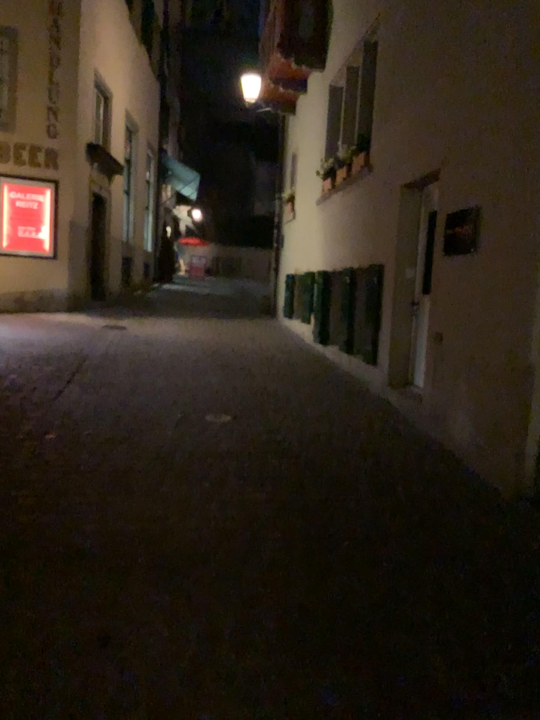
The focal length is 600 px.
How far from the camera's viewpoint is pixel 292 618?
6.95ft

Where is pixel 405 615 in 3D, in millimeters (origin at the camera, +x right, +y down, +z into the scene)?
(489, 947, 2162)

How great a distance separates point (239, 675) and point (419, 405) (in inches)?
131

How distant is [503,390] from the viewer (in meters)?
3.57

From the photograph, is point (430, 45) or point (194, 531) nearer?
point (194, 531)

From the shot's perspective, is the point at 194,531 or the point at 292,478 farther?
the point at 292,478

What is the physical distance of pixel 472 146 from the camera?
3.98m

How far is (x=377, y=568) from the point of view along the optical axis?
248cm

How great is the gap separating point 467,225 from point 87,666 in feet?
11.1

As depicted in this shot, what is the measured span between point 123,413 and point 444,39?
3.65 meters

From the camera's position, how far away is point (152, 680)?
179 centimetres

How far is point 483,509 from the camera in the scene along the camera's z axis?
3090mm

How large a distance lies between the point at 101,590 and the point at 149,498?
846mm

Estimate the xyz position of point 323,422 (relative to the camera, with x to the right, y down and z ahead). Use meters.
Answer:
(0.42, 0.53, 4.61)

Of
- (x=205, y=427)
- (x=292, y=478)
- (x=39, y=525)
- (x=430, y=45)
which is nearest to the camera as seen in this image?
(x=39, y=525)

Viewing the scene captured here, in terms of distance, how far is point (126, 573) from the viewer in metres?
2.36

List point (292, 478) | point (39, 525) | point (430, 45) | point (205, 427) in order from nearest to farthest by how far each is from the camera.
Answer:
point (39, 525) → point (292, 478) → point (205, 427) → point (430, 45)

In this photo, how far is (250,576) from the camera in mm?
2381

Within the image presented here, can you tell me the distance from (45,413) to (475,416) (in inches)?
117

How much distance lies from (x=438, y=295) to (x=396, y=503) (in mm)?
1976

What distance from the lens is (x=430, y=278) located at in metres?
4.76

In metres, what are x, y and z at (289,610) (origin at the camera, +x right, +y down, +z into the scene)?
(0.07, 0.93, 2.17)
